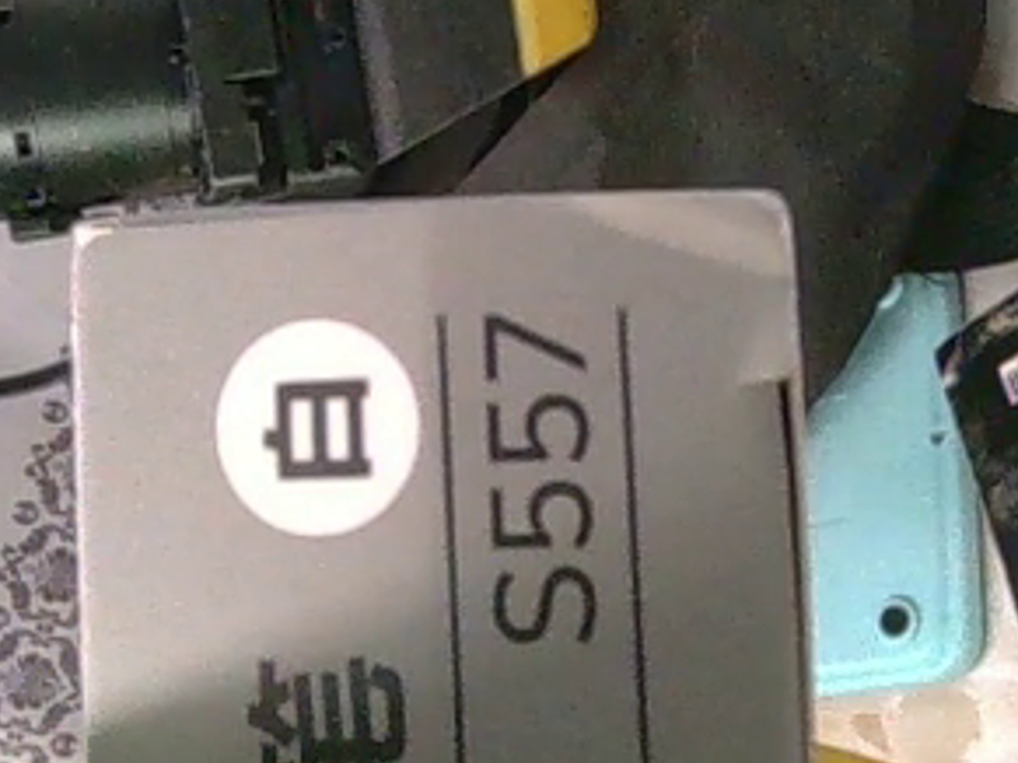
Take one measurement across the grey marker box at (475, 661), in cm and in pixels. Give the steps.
Real size ≈ 3.4 cm
Endpoints: (88, 676), (804, 650)
Size in the image = √((804 - 88)² + (676 - 650)²) = 716 px
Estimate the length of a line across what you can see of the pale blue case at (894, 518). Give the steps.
Real size ≈ 10.3 cm
Endpoints: (888, 292), (900, 684)
Size in the image = √((900 - 888)² + (684 - 292)²) = 392 px
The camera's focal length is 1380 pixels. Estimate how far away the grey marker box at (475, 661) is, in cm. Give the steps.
Depth = focal length · real size / size in the image = 1380 · 3.4 / 716 = 6.6 cm
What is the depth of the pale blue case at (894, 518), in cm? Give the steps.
Depth = focal length · real size / size in the image = 1380 · 10.3 / 392 = 36.3 cm
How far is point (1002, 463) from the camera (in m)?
0.320
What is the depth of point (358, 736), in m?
0.065
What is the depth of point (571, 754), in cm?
6.5
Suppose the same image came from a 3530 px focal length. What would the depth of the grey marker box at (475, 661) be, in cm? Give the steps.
Depth = focal length · real size / size in the image = 3530 · 3.4 / 716 = 16.8 cm
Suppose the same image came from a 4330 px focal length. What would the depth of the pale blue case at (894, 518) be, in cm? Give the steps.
Depth = focal length · real size / size in the image = 4330 · 10.3 / 392 = 113.8 cm
